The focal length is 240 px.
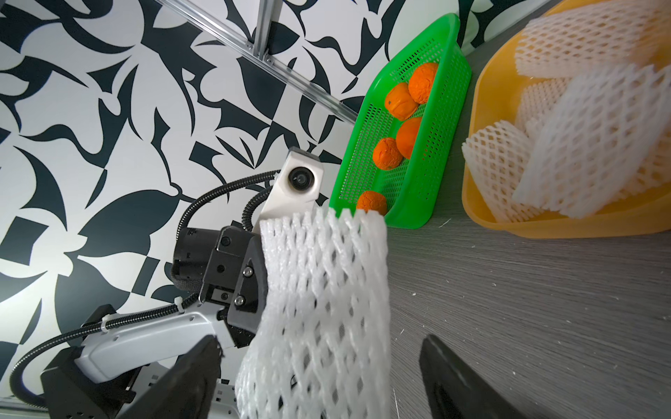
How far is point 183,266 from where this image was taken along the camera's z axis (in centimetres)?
24.0

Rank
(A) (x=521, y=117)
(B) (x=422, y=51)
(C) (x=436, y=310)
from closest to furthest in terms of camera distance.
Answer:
(A) (x=521, y=117) < (C) (x=436, y=310) < (B) (x=422, y=51)

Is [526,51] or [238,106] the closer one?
[526,51]

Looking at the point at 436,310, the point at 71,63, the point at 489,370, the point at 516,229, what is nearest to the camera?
the point at 516,229

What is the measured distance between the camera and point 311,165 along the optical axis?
189 millimetres

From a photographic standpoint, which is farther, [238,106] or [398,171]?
[238,106]

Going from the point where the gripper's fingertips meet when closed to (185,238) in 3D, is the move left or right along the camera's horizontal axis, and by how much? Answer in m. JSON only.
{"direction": "left", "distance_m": 0.142}

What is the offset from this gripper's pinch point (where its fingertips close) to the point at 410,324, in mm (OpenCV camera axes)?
(136, 114, 269)

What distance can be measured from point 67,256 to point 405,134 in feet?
2.789

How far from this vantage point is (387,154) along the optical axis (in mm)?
501

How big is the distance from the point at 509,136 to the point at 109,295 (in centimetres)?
90.0

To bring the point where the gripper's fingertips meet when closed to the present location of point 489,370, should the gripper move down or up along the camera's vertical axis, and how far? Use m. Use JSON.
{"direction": "down", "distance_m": 0.110}

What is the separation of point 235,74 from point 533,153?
0.783 m

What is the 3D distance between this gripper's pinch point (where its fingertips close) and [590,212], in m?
0.218

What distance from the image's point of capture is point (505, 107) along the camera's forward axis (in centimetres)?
32.6

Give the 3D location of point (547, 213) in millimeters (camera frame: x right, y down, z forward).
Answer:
(212, 2, 221)

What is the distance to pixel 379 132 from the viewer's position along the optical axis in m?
0.599

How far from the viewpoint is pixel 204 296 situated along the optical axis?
0.198 meters

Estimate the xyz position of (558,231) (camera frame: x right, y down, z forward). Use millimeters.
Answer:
(212, 17, 210)

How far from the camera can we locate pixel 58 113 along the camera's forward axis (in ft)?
1.921

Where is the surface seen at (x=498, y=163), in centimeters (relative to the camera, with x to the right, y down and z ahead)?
(18.0, -4.5, 23.9)

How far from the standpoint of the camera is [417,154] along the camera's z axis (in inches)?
13.44

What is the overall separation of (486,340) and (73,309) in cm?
89.7

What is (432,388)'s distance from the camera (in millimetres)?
85

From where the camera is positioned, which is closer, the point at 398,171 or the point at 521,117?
the point at 521,117

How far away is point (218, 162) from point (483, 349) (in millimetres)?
734

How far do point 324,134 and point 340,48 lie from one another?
265 millimetres
